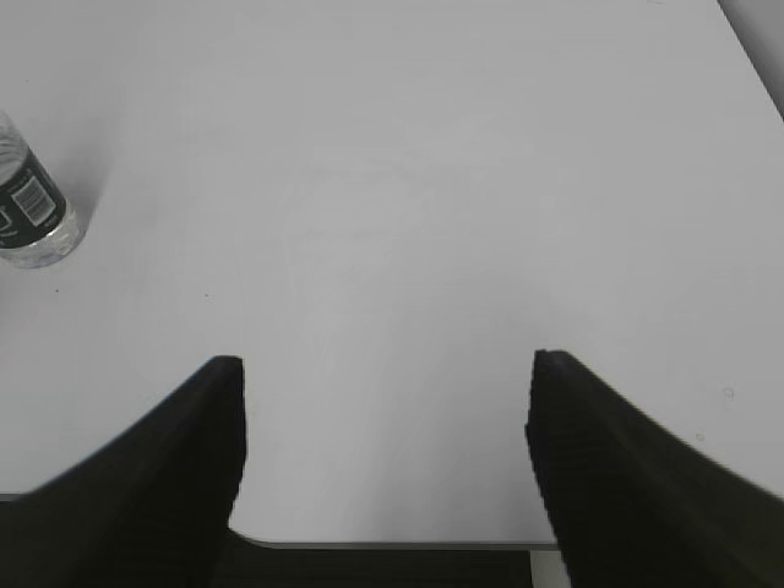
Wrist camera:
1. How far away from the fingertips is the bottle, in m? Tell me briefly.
The bottle lies roughly 0.369 m from the fingertips.
